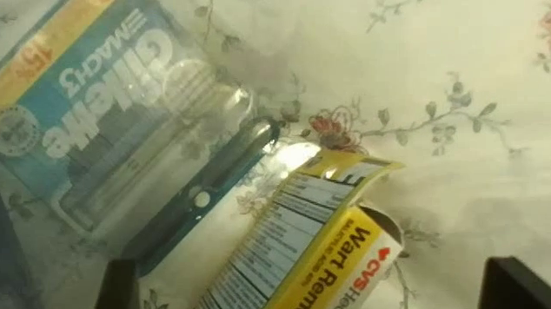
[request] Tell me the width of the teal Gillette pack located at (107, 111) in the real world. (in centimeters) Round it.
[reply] 11 centimeters
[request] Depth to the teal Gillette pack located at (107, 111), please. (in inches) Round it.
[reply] The teal Gillette pack located at (107, 111) sits about 10 inches away.
